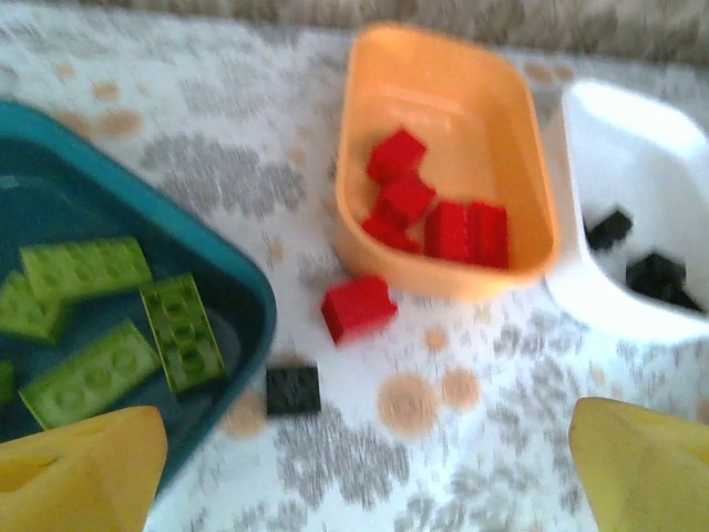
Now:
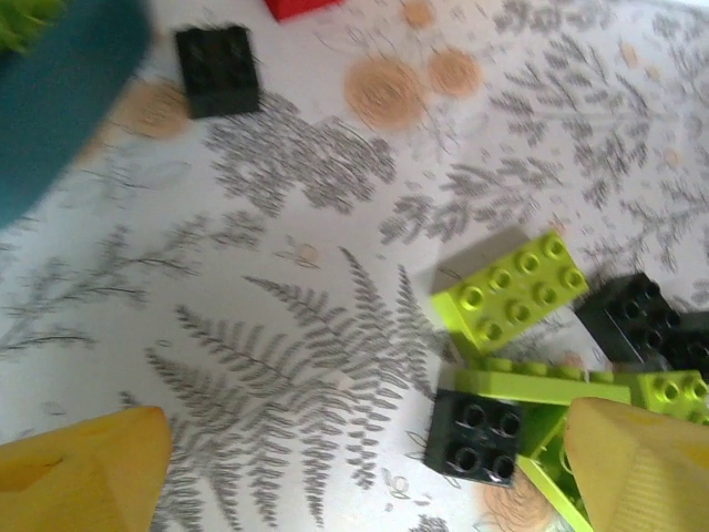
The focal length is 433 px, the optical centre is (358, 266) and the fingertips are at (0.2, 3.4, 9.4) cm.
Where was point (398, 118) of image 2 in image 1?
[415, 425]
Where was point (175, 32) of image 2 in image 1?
[268, 369]
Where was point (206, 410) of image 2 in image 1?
out of view
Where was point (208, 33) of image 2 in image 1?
[289, 371]
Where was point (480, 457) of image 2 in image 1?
out of view
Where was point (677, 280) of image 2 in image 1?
out of view
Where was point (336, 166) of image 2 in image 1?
[365, 467]
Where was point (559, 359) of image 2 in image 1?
out of view
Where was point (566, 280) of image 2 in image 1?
out of view
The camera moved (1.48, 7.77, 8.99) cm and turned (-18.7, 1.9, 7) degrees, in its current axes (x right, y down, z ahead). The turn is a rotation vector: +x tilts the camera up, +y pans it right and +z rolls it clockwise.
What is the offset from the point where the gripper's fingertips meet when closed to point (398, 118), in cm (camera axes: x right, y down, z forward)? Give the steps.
Same point in image 1: (415, 425)
Lens distortion: small
Corrected for the turn = (415, 425) rotated by (18.7, -1.9, -7) degrees = (407, 270)
Parallax in y = 270 − 118 = 152 px
Pixels from centre = 270 − 266 = 4 px
Depth = (focal length × move down − pixels from centre × move ahead) ÷ parallax = (433 × 7.77 − 4 × 8.99) ÷ 152 = (3364.41 − 35.96) ÷ 152 = 3328.45 ÷ 152 = 21.9 cm
Right of the camera = (x − centre x) × depth ÷ focal length = (398 − 358) × 21.9 ÷ 433 = 2.0 cm
Down from the camera = (y − centre y) × depth ÷ focal length = (118 − 266) × 21.9 ÷ 433 = -7.5 cm
From the fingertips = (right, down, depth) − fingertips = (2.0, -7.5, 21.9) − (0.2, 3.4, 9.4) = (1.8, -10.9, 12.5) cm
Between the fingers? no
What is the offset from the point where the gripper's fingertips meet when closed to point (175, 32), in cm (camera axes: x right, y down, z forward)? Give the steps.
Same point in image 1: (268, 369)
Lens distortion: small
Corrected for the turn = (268, 369) rotated by (18.7, -1.9, -7) degrees = (260, 237)
Parallax in y = 237 − 32 = 205 px
Pixels from centre = 237 − 266 = -29 px
Depth = (focal length × move down − pixels from centre × move ahead) ÷ parallax = (433 × 7.77 − (-29) × 8.99) ÷ 205 = (3364.41 − (-260.71)) ÷ 205 = 3625.12 ÷ 205 = 17.7 cm
Right of the camera ≈ -7.6 cm
Down from the camera ≈ -9.7 cm
From the fingertips = (right, down, depth) − fingertips = (-7.6, -9.7, 17.7) − (0.2, 3.4, 9.4) = (-7.8, -13.1, 8.3) cm
Between the fingers? no
